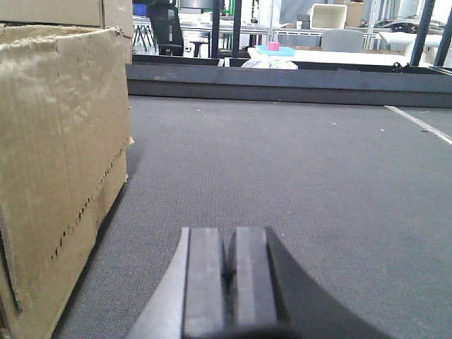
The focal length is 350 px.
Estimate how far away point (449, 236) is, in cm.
40.0
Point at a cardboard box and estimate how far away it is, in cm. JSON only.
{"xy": [65, 130], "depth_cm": 26.9}
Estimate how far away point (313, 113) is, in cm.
86.0
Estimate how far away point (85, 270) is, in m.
0.325
